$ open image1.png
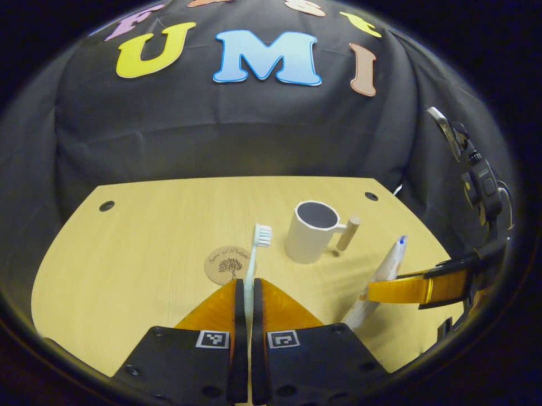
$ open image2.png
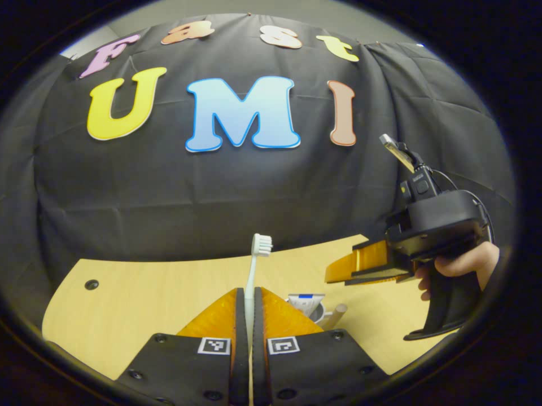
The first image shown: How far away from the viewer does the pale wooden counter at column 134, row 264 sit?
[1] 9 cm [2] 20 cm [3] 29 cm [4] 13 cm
3
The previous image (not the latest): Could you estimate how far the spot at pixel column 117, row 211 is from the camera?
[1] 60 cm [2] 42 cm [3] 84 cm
2
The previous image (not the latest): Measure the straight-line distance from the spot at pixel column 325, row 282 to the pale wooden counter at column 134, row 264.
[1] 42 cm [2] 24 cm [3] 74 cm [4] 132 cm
1
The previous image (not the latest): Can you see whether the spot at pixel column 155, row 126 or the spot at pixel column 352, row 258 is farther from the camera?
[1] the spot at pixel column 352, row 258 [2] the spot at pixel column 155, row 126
2
